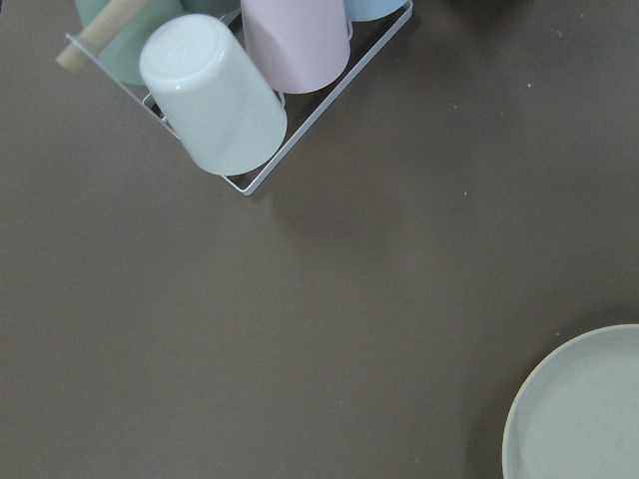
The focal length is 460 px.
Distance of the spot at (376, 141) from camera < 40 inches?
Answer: yes
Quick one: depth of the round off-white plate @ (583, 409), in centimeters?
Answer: 34.7 centimeters
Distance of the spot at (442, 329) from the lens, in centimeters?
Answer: 37.0 centimeters
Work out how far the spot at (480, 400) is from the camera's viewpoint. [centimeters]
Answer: 36.0 centimeters
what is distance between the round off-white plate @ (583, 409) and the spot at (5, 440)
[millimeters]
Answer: 473 millimeters
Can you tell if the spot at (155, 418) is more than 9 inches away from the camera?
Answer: yes
